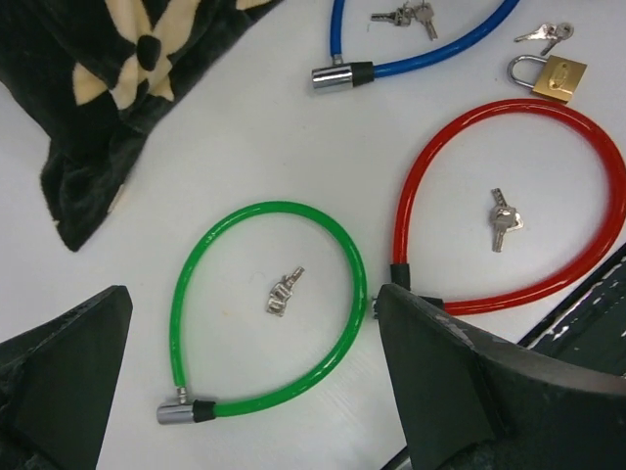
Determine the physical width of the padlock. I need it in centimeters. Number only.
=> 3.6
